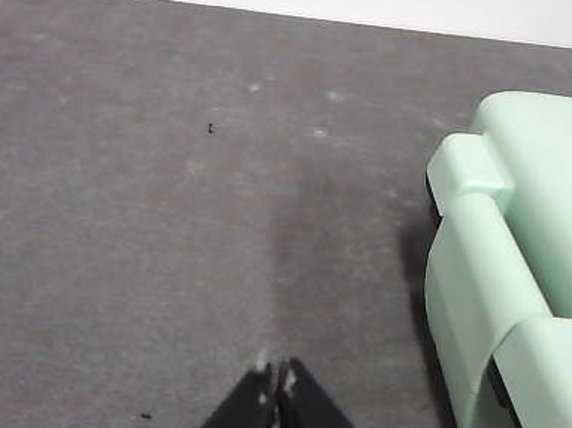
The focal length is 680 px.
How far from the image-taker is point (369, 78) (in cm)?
57.2

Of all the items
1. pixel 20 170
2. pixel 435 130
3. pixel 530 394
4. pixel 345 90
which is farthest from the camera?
pixel 345 90

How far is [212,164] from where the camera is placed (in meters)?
0.416

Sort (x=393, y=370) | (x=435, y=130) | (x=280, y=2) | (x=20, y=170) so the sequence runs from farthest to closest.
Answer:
(x=280, y=2) → (x=435, y=130) → (x=20, y=170) → (x=393, y=370)

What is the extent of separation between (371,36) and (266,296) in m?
0.420

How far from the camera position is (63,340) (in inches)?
10.99

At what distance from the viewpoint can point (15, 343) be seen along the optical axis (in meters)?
0.274

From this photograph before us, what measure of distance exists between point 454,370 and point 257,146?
0.227 metres

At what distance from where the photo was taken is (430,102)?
0.543m

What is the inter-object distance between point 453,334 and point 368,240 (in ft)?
0.375

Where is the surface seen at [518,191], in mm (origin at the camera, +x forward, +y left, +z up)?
(273, -93, 9)

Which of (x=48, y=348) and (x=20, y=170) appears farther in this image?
(x=20, y=170)

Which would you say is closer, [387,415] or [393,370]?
[387,415]

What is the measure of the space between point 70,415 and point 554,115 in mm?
247

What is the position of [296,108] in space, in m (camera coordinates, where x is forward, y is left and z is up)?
(0.503, -0.008, 0.079)

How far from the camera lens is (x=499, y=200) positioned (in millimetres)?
277

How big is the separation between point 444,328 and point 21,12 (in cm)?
49.3

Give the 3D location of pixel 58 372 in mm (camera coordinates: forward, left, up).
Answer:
(265, 89, -62)

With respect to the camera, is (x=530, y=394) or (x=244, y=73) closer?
(x=530, y=394)

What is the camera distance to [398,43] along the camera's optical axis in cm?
66.0

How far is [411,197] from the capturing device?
413mm

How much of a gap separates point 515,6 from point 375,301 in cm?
48.6

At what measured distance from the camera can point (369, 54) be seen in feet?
2.047
